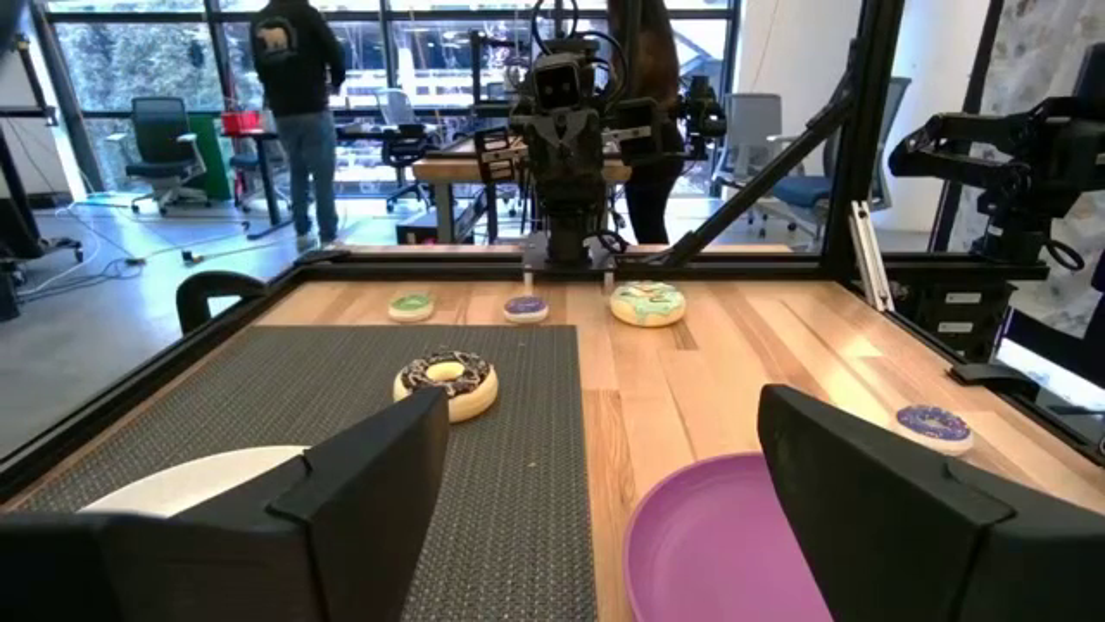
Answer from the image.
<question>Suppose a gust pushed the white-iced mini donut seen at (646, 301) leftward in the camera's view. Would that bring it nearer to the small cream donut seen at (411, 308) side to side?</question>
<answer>yes</answer>
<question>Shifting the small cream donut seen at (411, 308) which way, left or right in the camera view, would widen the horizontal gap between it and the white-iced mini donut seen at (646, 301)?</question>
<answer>left</answer>
